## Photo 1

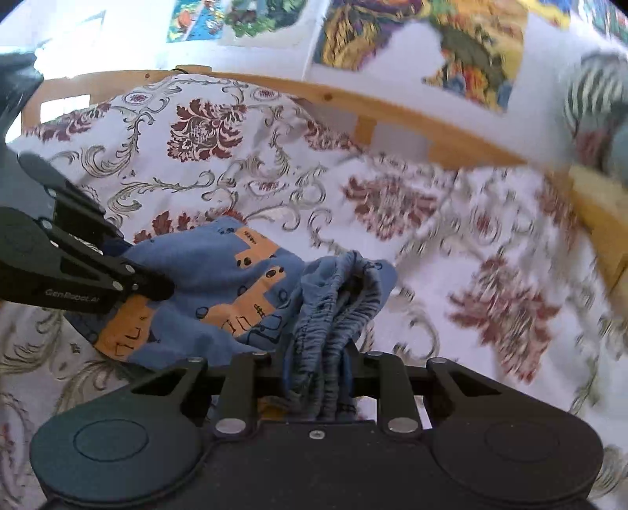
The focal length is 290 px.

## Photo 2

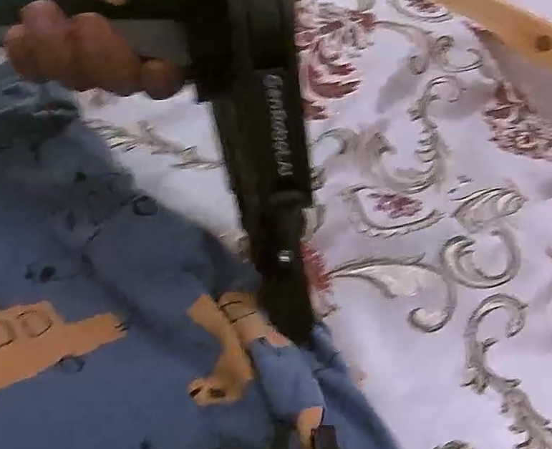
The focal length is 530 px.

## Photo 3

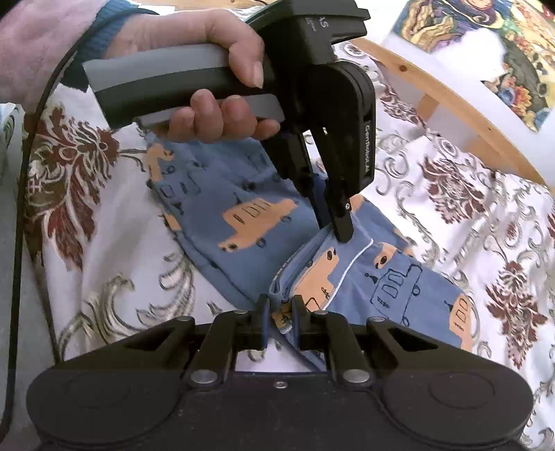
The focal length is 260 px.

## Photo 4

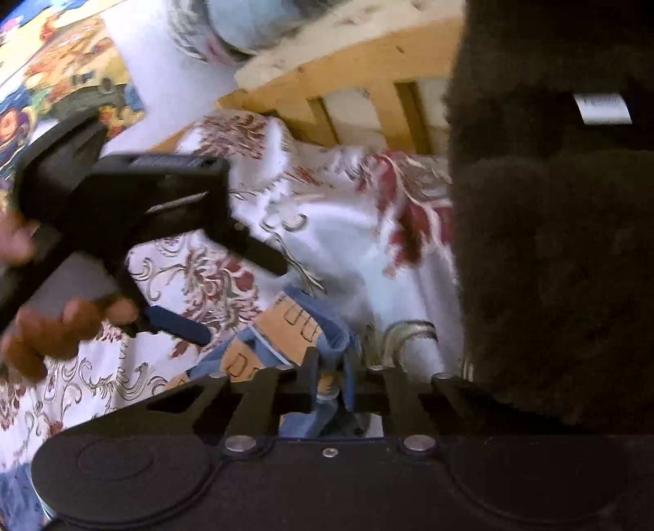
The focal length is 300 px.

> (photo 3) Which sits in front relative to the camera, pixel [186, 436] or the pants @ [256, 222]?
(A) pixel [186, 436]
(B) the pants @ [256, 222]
A
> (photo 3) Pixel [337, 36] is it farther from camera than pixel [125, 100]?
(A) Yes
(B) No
A
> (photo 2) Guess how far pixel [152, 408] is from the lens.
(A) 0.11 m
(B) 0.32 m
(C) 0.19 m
C
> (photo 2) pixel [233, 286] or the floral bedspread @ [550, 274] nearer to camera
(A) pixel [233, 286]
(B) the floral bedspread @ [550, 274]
A
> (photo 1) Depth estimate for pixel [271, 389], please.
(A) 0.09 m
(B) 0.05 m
A
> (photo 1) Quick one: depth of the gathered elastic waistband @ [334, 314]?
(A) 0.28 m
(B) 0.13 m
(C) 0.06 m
B
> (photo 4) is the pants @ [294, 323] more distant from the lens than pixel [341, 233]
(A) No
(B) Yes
A
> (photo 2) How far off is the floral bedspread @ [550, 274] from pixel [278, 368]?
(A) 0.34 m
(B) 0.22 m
B
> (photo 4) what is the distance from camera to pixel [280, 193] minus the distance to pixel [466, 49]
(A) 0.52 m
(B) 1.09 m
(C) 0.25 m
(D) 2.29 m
C
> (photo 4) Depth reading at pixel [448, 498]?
0.04 m
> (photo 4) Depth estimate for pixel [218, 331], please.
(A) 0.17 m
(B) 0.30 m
B
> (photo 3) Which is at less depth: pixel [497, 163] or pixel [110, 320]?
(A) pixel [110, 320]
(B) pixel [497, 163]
A
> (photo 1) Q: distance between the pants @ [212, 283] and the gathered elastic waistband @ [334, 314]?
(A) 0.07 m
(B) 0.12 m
B
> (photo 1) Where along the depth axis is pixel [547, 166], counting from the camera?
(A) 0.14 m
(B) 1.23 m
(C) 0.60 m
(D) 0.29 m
C
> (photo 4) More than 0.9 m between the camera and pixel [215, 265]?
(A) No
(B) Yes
A
